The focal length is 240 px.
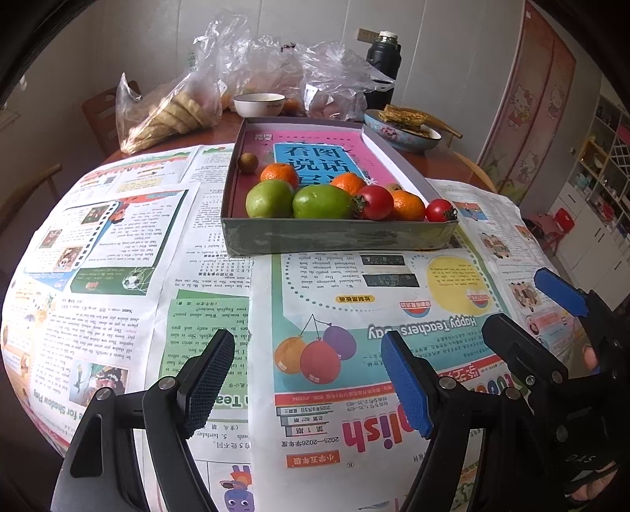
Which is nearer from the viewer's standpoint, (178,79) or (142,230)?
(142,230)

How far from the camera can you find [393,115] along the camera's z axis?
395mm

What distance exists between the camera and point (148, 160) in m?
0.318

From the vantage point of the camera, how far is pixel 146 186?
26.3 cm

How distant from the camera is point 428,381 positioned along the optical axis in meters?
0.075

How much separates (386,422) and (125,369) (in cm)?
17.7

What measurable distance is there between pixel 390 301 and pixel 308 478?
142mm

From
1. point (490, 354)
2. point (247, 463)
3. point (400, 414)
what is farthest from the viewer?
point (490, 354)

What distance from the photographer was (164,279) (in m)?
0.174

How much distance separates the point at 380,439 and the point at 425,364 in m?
0.071

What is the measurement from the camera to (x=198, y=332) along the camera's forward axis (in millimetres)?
152

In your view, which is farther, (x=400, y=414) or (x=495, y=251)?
(x=495, y=251)

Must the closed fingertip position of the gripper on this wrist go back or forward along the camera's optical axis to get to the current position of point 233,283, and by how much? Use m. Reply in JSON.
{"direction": "forward", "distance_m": 0.052}

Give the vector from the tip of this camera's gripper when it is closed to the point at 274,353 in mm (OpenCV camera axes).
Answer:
(-23, 20, 19)

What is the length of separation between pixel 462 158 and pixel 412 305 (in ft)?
2.201

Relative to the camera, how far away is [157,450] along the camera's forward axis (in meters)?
0.041

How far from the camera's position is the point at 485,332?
9.6 cm

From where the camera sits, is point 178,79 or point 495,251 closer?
point 495,251

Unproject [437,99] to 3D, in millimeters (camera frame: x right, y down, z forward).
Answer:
(733, -980, 1005)

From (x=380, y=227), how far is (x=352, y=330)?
8.9 centimetres

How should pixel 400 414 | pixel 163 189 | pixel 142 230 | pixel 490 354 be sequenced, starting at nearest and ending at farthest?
pixel 400 414, pixel 490 354, pixel 142 230, pixel 163 189

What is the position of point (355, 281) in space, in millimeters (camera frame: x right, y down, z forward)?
(37, 10, 197)

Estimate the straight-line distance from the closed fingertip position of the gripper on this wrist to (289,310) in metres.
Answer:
0.045

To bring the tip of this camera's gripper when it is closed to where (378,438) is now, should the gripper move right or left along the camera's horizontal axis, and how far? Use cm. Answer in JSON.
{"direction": "right", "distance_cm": 4.1}

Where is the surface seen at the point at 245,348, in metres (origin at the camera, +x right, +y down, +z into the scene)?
(-0.043, 0.052, 0.150)

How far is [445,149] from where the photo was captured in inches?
21.66

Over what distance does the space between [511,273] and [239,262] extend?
32.5 cm
